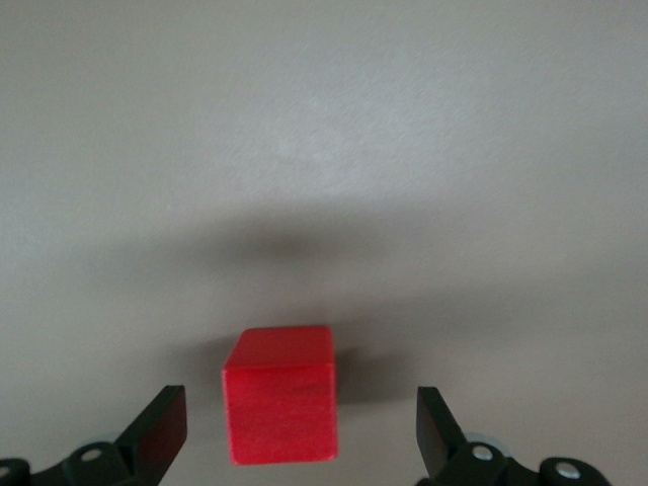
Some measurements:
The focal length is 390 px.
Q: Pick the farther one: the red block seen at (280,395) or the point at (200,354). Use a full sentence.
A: Of the red block seen at (280,395) and the point at (200,354), the camera is farther from the point at (200,354).
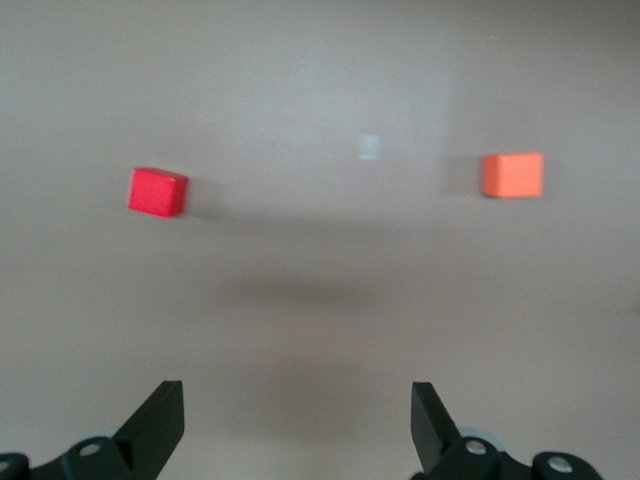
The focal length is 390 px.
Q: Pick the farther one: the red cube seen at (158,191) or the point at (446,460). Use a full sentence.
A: Of the red cube seen at (158,191) and the point at (446,460), the camera is farther from the red cube seen at (158,191).
